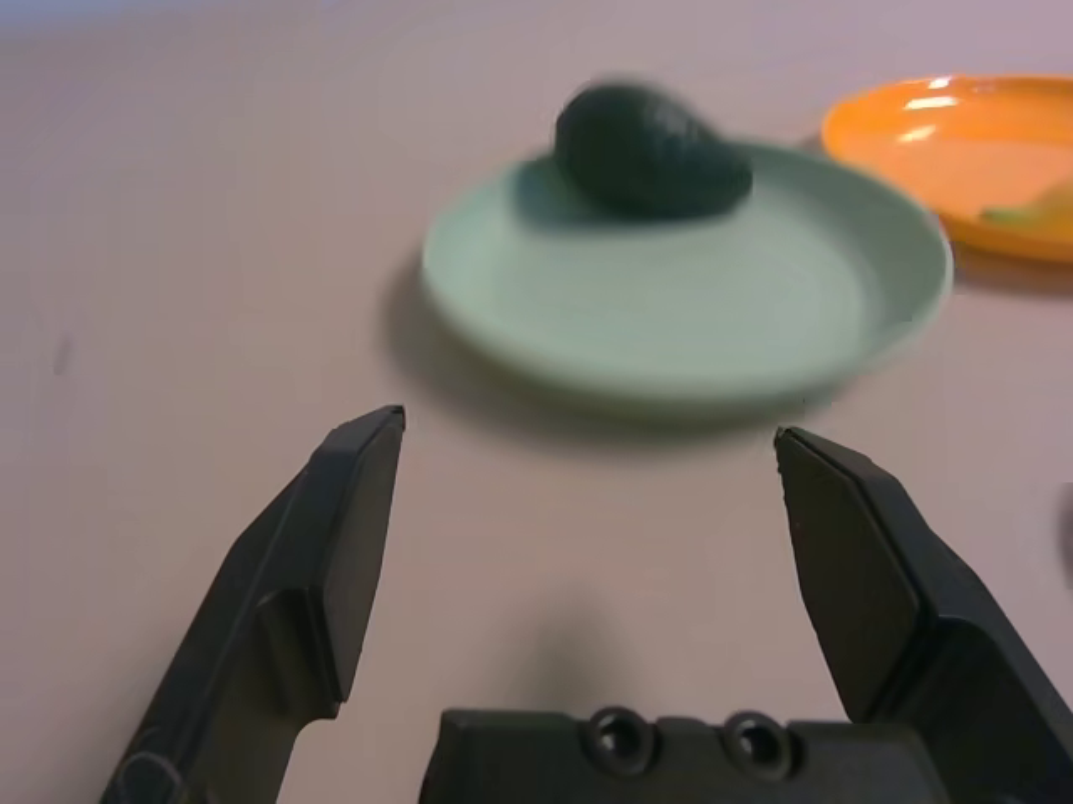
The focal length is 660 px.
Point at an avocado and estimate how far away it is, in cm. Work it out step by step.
Location: (634, 149)
Edges: (574, 99), (711, 214)
Apparent span = √((711 - 574)² + (214 - 99)²) = 179 px
Physical span ≈ 7.4 cm
Distance from the camera = focal length · physical span / apparent span = 660 · 7.4 / 179 = 27.3 cm
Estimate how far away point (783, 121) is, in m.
0.33
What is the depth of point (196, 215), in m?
0.32
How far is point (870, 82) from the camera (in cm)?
35.5
